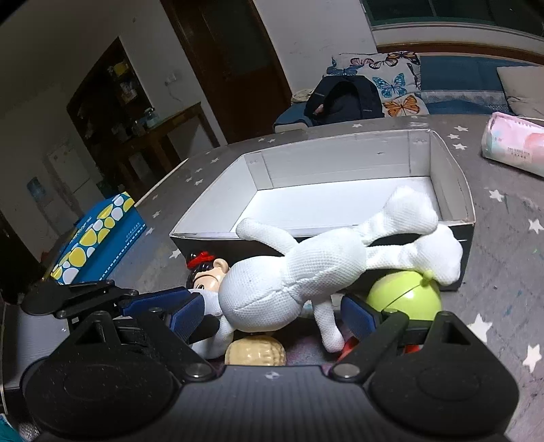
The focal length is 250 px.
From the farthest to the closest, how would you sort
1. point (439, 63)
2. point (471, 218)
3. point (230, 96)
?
point (230, 96) > point (439, 63) > point (471, 218)

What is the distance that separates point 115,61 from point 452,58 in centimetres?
363.0

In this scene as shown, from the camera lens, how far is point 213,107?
229.0 centimetres

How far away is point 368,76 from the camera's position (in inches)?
50.10

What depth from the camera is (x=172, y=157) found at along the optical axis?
9.816ft

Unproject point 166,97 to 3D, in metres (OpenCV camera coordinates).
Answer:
(-1.204, -1.571, 2.381)

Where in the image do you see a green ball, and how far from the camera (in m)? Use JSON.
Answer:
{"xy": [401, 292], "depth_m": 0.126}

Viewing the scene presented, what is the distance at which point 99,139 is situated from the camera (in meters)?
3.295

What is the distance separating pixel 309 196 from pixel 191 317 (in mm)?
268

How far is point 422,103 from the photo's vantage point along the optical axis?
3.881 ft

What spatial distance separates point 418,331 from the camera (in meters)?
0.081

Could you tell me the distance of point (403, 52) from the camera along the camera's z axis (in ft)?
3.798

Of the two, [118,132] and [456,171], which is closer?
[456,171]

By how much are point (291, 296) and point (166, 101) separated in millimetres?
3027

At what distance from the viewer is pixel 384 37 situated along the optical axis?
1548 millimetres

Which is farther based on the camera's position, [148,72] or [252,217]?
[148,72]

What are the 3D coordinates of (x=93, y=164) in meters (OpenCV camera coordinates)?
(-3.153, -1.258, 3.517)

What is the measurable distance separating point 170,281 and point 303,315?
19.9 cm
